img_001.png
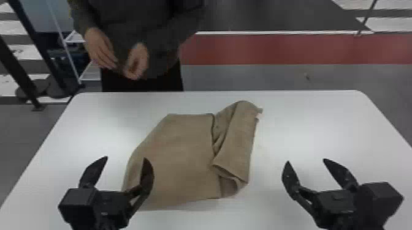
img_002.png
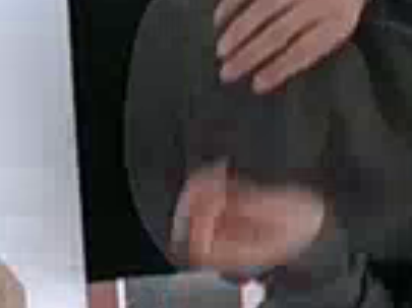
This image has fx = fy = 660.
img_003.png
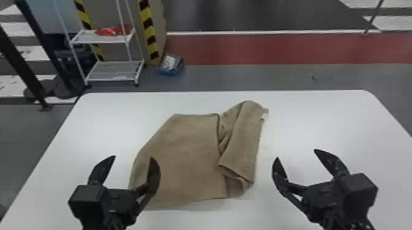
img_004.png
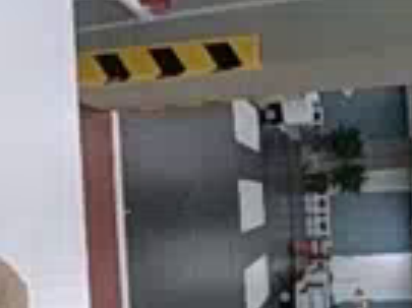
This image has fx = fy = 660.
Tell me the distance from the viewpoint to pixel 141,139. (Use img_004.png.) 359.4 cm
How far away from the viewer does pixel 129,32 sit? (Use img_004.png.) 223.5 cm
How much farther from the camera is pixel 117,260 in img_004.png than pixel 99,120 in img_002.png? 226.5 cm
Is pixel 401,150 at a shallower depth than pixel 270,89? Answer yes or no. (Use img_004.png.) No
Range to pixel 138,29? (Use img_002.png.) 78.6 cm
